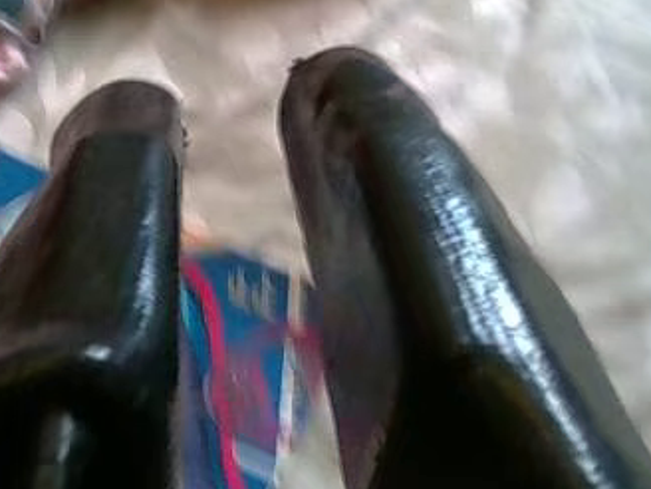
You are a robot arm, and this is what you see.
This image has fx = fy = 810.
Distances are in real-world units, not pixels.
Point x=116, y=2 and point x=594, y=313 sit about 29.8 centimeters from each other.
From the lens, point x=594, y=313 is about 36.3 centimeters away.
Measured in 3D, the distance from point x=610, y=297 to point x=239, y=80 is 20.9 centimeters.
